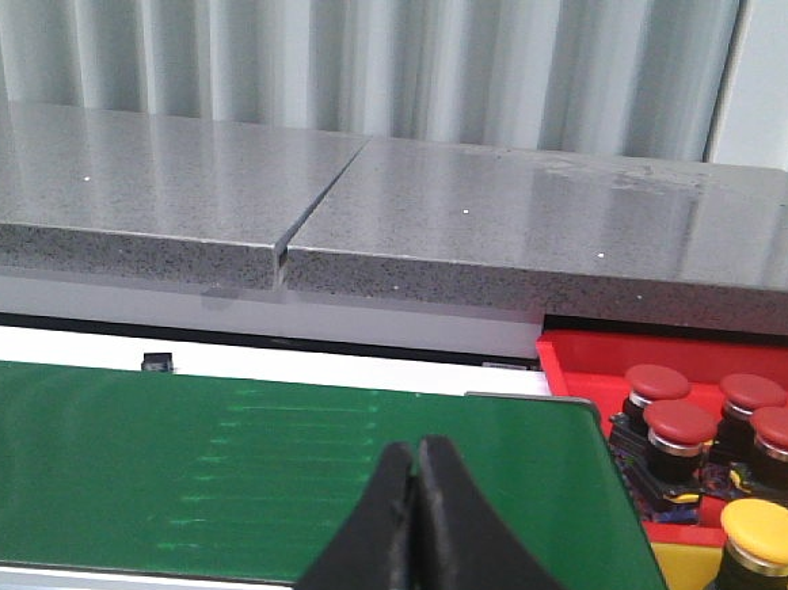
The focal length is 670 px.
> Would a ruler show the red button at x=682, y=423 as wider than 70 mm? Return a boolean.
False
> how far between the red button at x=682, y=423 and the red tray at x=586, y=365
Measure in millimeters. No need to be exact.
203
> What's the camera's distance to the red tray? Measure in millimeters. No need to be exact.
564
> Looking at this photo, what's the depth of the red button at x=682, y=423? Measure in millimeters. No need to be exact.
361
